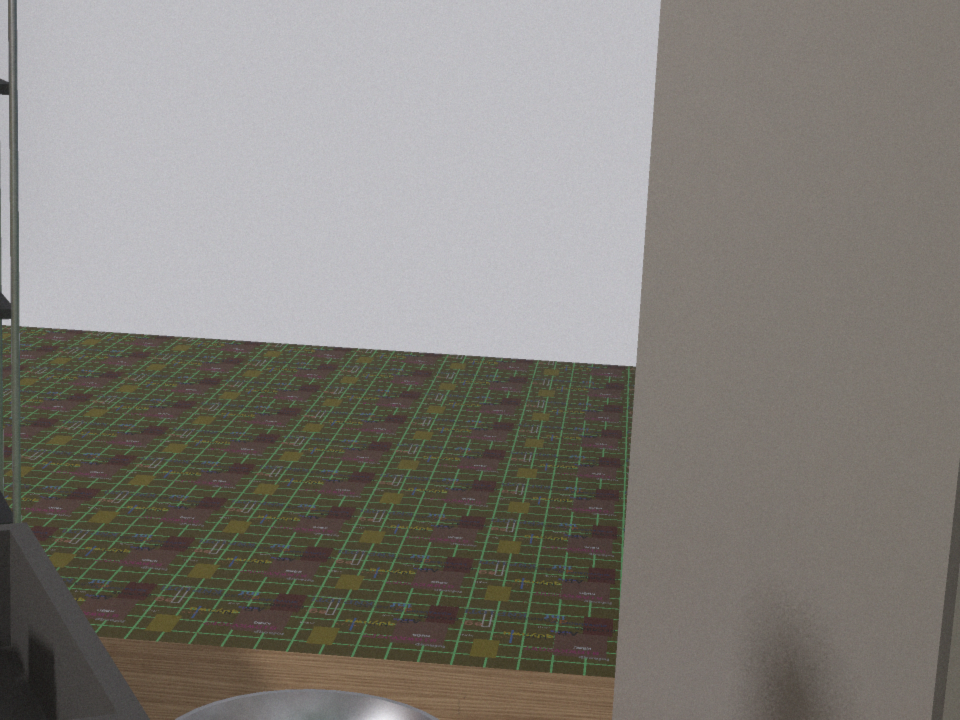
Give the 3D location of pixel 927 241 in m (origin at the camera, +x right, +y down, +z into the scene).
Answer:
(0.150, -0.040, 0.581)

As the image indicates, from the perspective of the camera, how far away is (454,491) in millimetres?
3851

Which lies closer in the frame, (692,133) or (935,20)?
(935,20)

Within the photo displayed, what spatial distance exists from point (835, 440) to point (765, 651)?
0.329ft

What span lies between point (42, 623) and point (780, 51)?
51.5cm

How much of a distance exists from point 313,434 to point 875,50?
372.7 centimetres

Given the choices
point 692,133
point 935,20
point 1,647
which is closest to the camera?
point 935,20

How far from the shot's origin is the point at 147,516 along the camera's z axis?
140.47 inches

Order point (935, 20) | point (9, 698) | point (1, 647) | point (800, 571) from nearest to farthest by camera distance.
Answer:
1. point (935, 20)
2. point (800, 571)
3. point (9, 698)
4. point (1, 647)

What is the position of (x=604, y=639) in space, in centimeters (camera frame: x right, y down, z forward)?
(21.6, 48.6, 300.9)

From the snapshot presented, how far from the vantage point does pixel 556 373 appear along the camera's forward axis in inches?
200.70

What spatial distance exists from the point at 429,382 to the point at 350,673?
12.731 feet

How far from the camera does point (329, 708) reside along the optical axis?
2.904 feet

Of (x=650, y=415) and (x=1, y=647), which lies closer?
(x=650, y=415)

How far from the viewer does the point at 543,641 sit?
2986mm

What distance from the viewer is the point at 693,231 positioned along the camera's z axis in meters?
0.722

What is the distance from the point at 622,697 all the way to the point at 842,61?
32.3cm

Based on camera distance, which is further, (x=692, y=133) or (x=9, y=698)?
(x=9, y=698)

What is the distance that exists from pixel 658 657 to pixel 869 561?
0.169 metres

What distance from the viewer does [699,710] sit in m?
0.733

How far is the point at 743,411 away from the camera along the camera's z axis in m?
0.692

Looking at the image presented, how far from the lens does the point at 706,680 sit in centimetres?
72.7

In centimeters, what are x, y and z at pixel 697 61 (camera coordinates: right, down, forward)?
(9.0, -12.3, 71.4)
